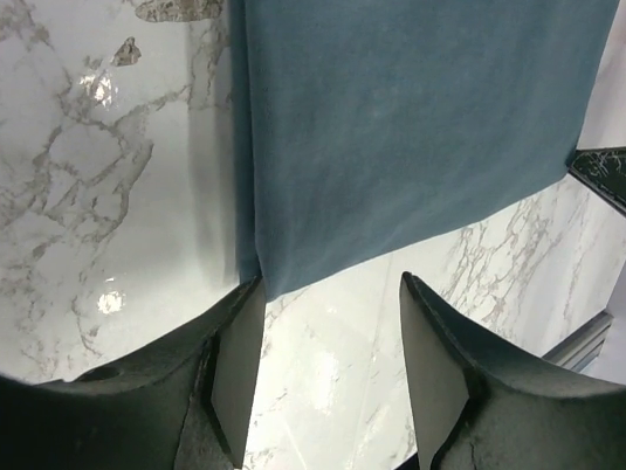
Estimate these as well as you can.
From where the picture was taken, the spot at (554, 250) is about 16in away.
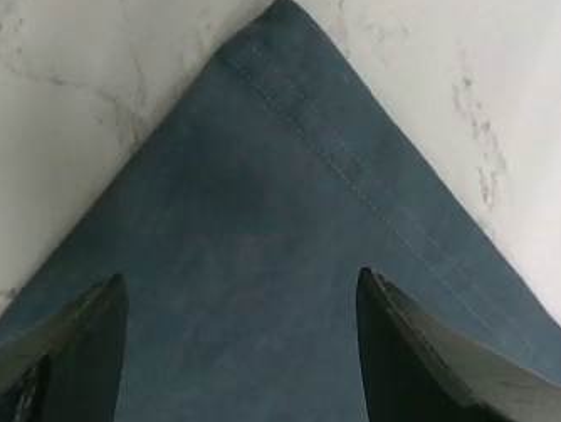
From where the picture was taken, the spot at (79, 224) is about 6in away.
